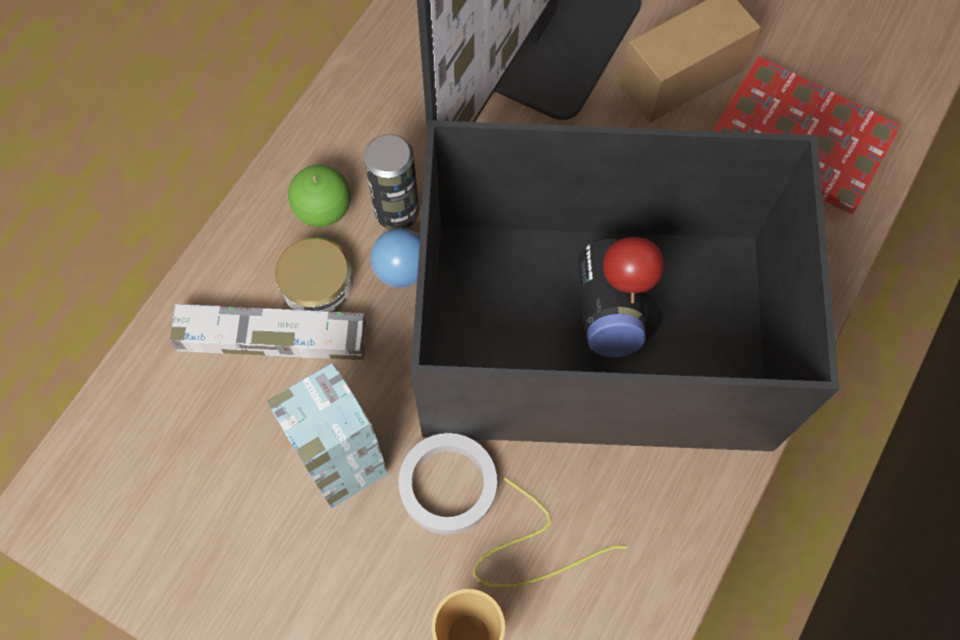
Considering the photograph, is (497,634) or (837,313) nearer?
(497,634)

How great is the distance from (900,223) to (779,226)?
3.863ft

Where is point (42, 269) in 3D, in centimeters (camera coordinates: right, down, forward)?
(-87.9, -10.1, 211.5)

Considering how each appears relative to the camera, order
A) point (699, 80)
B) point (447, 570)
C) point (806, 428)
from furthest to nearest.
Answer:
1. point (806, 428)
2. point (699, 80)
3. point (447, 570)

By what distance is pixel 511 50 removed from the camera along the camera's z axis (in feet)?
3.889

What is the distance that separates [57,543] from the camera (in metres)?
1.095

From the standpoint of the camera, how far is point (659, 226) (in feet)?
3.960

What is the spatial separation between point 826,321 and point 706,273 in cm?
26.6

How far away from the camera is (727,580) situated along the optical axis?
74.68 inches

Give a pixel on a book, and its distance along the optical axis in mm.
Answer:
(821, 114), 1271 mm

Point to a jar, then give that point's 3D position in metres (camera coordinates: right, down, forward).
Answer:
(608, 307), at (0.130, -0.013, 1.064)

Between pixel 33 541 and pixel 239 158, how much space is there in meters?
1.253

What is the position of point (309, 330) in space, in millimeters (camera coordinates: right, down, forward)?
(-186, 11, 1148)

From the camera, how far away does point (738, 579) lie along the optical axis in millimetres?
1898

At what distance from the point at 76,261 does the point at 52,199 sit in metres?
0.157

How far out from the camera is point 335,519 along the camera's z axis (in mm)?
1106

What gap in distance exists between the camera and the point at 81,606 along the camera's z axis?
187.4cm

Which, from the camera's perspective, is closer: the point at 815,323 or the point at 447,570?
the point at 815,323

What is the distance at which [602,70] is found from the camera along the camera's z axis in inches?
51.31
